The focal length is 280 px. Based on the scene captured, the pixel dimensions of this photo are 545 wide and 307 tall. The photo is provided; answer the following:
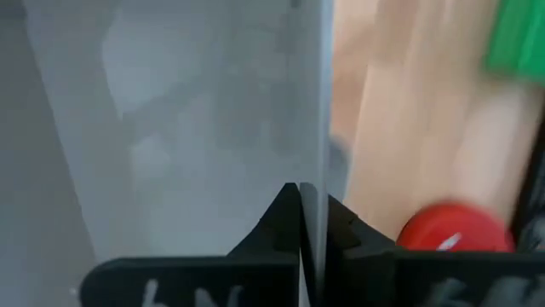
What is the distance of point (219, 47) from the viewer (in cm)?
19.9

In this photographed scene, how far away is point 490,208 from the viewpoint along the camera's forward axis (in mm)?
383

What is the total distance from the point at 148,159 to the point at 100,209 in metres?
0.06

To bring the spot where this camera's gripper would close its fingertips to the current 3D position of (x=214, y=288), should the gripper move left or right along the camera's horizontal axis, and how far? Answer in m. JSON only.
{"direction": "left", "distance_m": 0.018}

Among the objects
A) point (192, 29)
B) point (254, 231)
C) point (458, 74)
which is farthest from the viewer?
point (458, 74)

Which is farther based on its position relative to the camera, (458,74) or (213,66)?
(458,74)

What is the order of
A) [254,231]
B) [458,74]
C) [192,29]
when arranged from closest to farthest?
[254,231] → [192,29] → [458,74]

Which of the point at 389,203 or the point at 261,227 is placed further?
the point at 389,203

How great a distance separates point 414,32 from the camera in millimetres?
339

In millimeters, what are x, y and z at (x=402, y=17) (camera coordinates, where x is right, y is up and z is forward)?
(158, 169, 336)

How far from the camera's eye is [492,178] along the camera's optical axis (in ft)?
1.23

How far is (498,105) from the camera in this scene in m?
0.36

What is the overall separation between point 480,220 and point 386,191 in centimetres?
12.9

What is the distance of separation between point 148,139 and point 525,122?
46.1 cm

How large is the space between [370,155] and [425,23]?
0.582ft

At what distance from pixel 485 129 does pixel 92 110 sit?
0.45 meters

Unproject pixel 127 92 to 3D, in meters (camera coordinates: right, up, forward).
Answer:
(-0.110, 0.046, 0.204)

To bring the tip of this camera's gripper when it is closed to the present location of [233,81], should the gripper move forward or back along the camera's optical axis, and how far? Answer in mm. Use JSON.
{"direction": "forward", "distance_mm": 98}

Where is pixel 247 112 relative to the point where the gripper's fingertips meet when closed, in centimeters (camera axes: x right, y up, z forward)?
(-3.2, 5.2, 10.5)

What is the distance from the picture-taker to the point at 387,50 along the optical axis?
34.2 cm

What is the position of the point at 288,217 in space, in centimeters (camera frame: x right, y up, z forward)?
(0.4, -1.8, 7.6)

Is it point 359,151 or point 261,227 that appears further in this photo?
point 359,151

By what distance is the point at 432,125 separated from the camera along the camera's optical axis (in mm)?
360

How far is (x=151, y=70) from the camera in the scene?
0.20 metres

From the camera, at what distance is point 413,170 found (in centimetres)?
36.9

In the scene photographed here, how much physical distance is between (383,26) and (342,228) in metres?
0.34

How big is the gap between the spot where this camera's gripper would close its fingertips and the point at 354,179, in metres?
0.28
